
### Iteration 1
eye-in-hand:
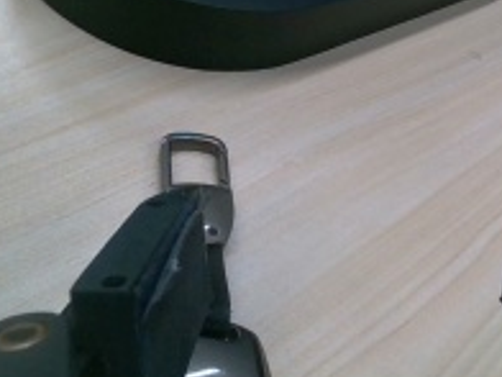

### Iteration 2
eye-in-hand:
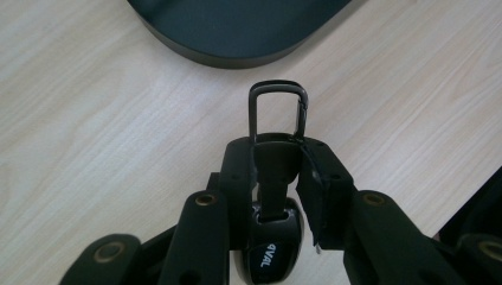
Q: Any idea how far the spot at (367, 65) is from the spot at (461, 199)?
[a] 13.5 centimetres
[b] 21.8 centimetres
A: a
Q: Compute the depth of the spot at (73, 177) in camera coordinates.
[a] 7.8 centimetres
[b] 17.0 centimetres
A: b
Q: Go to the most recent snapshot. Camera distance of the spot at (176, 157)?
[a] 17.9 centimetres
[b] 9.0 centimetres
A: a
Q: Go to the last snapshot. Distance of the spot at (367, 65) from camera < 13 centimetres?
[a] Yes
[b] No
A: b
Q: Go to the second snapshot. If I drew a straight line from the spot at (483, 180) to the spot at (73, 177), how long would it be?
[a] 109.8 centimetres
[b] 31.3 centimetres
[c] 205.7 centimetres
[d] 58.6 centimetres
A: b
